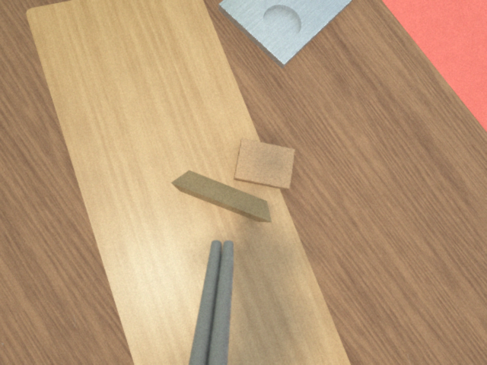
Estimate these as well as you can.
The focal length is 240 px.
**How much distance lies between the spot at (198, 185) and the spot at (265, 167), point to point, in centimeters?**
8.2 cm

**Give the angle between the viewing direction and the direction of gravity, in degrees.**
12°

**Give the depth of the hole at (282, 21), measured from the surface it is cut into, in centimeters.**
0.6 cm

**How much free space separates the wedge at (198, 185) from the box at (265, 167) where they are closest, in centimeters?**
0.9 cm

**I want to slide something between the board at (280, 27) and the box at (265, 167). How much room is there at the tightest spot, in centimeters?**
11.1 cm

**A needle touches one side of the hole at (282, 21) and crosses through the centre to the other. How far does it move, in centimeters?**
5.2 cm

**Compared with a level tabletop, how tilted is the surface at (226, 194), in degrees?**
66°

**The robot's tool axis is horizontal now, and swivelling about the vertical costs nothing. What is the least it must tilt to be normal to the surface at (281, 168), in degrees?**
90°

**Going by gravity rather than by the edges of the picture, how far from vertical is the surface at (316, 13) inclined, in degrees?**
90°

